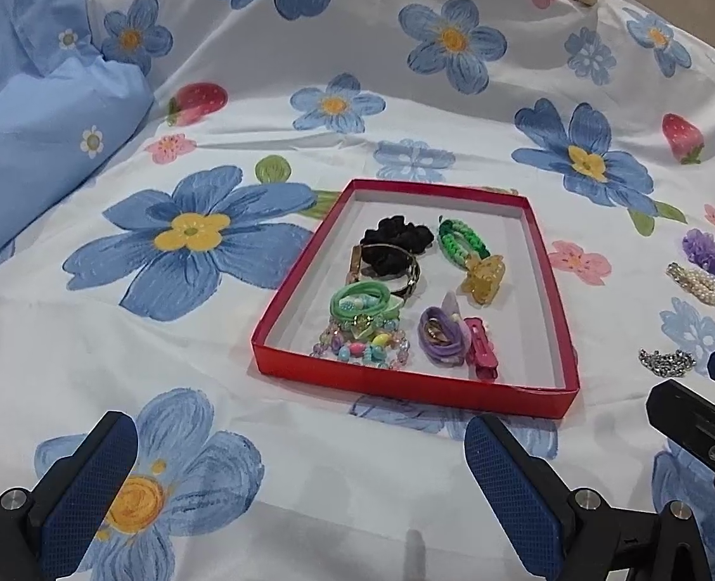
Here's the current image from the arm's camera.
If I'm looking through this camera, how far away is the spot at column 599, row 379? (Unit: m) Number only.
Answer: 0.240
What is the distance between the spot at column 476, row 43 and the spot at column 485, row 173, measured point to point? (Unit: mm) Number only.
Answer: 247
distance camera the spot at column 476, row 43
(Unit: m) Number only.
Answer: 0.528
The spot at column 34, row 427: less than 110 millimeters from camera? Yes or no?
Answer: No.
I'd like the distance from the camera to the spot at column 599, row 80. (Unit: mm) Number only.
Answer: 539
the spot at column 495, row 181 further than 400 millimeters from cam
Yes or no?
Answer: Yes.
